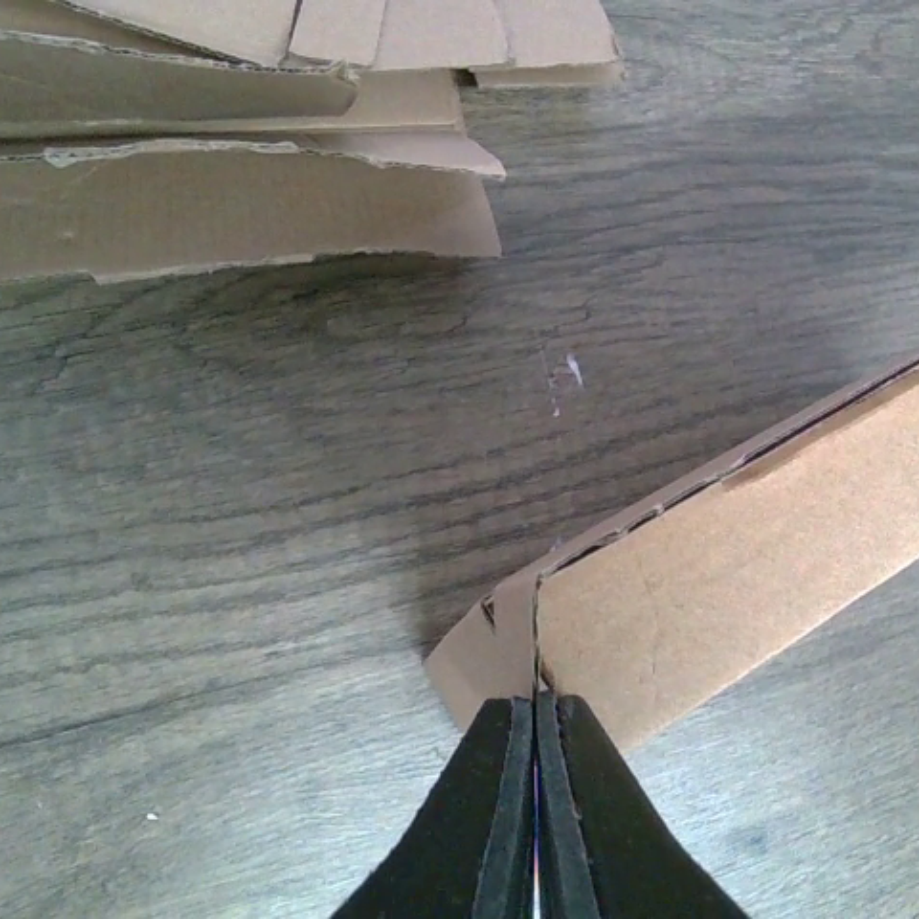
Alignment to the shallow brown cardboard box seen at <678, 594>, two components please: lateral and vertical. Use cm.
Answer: Right: 2.3 cm; up: 0.2 cm.
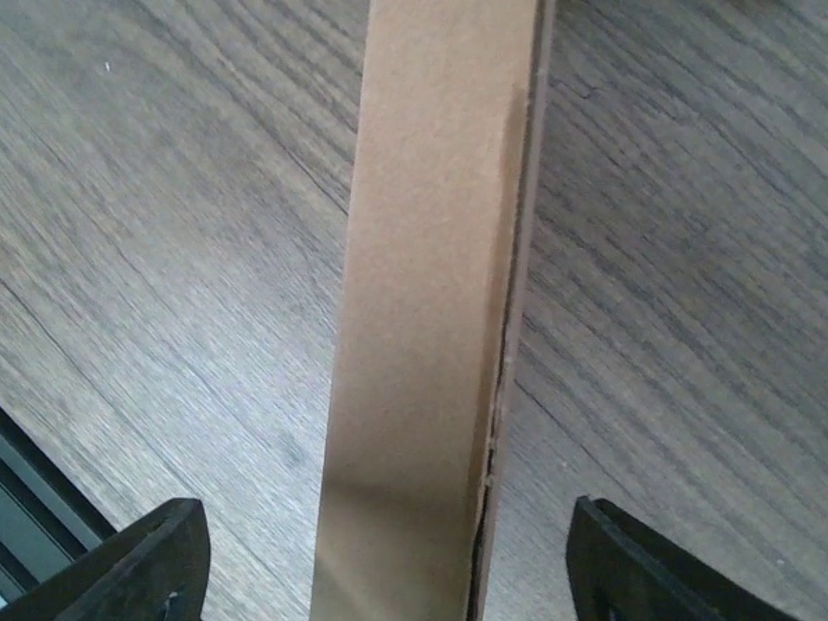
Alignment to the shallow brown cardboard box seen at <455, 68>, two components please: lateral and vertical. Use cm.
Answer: Right: 1.1 cm; up: 7.3 cm.
